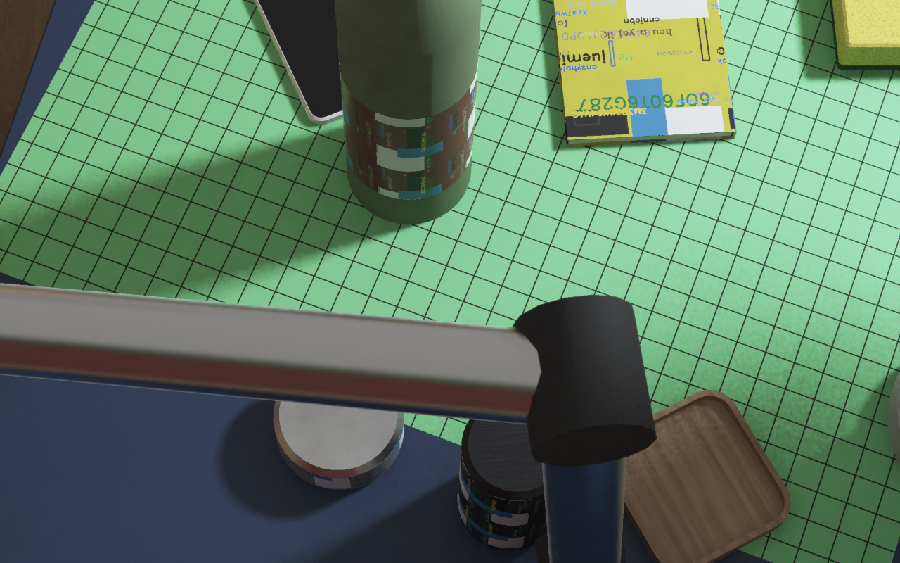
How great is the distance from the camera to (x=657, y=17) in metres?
1.39

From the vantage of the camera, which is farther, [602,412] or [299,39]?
[299,39]

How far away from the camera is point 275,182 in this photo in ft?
4.41

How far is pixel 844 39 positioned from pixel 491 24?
0.829ft

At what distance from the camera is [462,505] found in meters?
1.21

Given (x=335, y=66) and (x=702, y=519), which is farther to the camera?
(x=335, y=66)

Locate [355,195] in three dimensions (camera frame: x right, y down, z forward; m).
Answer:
(-0.066, -0.060, 1.337)

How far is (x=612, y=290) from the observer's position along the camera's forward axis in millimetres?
1315

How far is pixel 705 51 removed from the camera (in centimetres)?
137.8

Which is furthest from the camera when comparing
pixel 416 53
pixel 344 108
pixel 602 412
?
pixel 344 108

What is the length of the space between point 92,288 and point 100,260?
2.1 centimetres

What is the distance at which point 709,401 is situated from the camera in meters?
1.28

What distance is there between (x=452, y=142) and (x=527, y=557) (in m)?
0.27

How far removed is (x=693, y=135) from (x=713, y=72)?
0.166 feet

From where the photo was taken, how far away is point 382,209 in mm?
1319

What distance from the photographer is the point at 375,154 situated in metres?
1.25

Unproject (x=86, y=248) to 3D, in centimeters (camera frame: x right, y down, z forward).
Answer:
(-25.1, -2.3, 132.0)

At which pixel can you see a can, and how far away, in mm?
(500, 485), 1132 mm
